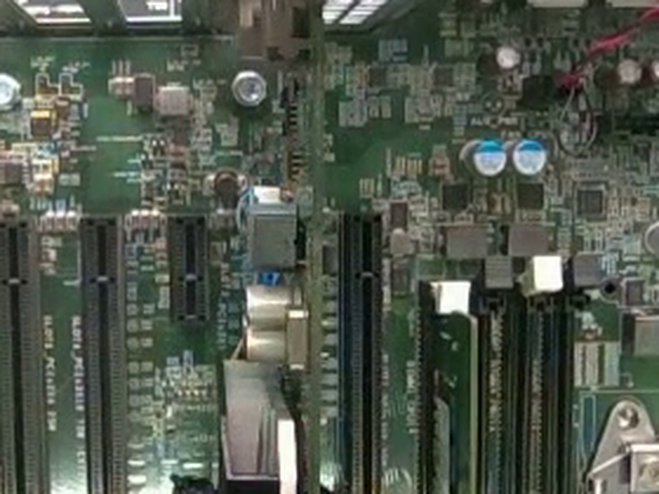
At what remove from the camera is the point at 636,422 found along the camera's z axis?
0.788ft

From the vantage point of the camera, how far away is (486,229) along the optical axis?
230mm

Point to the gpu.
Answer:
(255, 452)

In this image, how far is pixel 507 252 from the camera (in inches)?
9.06

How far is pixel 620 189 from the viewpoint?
235 mm

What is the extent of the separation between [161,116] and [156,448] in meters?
0.080

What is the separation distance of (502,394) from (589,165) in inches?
2.34

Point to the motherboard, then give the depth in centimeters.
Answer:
(104, 144), 21.6 centimeters

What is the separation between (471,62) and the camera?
8.93 inches

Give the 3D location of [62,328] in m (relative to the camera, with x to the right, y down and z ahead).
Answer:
(-0.064, 0.020, 0.217)

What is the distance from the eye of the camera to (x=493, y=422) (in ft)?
0.766

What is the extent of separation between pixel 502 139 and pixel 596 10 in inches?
1.49

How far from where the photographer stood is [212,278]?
0.222 m

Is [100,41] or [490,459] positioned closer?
[100,41]

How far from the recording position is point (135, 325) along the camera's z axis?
0.723ft

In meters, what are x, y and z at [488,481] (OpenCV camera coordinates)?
(0.038, 0.057, 0.235)

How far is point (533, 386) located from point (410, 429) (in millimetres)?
32
